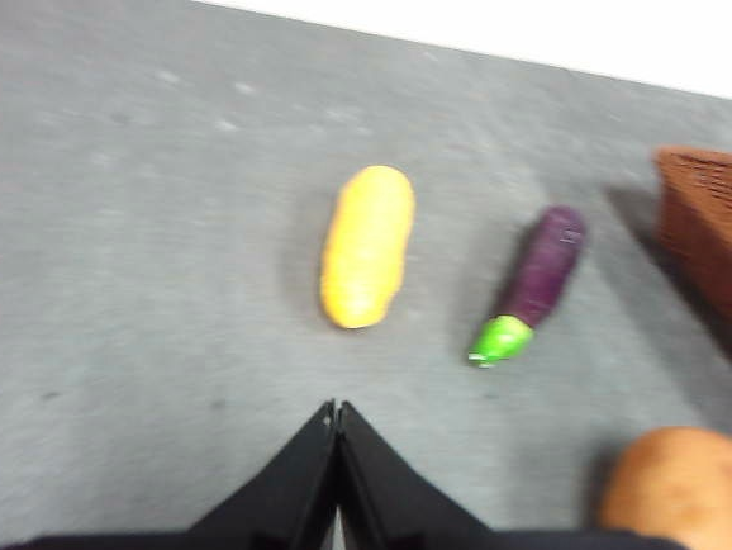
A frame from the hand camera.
Query: If the tan potato at (670, 498) slides left in the image, does the sideways gap between it and the dark purple eggplant at (536, 276) get smaller?
Result: Yes
Query: Which direction, left or right, should a viewer glance to move from the dark purple eggplant at (536, 276) over to the yellow corn cob at (367, 245) in this picture?
Result: Left
Query: Someone named the side of the tan potato at (670, 498) that the yellow corn cob at (367, 245) is on and got it right. Which side did they name, right or left?
Result: Left
Query: If both were the same real size, which would look bigger in the photo: the dark purple eggplant at (536, 276) or the tan potato at (670, 498)?
Result: The tan potato
